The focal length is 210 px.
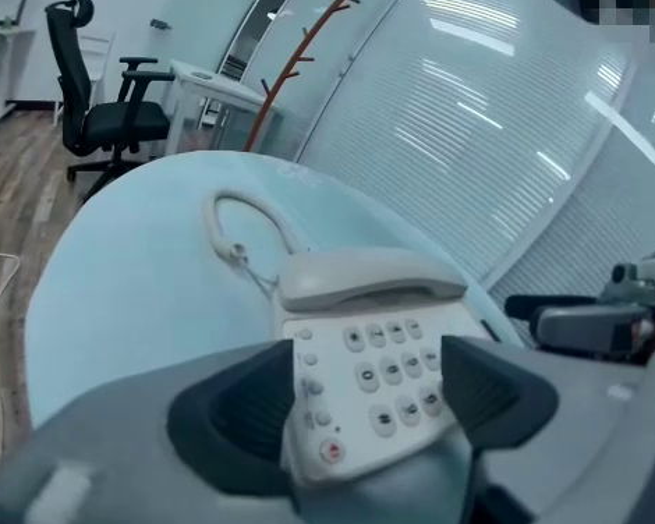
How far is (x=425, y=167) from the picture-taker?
0.685 metres

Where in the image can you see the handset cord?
(212, 223)

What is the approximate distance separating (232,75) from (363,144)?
2.203 metres

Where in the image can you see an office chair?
(102,108)

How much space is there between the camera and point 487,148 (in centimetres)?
53.4

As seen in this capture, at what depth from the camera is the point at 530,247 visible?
1.669ft

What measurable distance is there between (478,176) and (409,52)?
2.061ft

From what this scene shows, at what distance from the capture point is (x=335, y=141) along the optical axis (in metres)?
0.906

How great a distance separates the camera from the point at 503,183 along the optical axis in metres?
0.527

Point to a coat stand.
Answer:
(311,38)

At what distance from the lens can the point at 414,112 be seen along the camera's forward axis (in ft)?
2.160

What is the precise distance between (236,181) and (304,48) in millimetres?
871

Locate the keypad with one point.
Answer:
(374, 365)

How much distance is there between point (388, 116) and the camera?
72.7cm

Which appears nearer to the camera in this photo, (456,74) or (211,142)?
(456,74)

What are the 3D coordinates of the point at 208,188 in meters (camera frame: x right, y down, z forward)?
(-0.175, -0.102, 0.278)

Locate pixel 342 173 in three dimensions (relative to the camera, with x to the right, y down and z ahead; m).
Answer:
(0.062, -0.408, 0.916)

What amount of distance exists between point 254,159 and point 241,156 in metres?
0.032

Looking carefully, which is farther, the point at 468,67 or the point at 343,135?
the point at 343,135

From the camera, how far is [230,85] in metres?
0.938

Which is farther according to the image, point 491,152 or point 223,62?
point 223,62
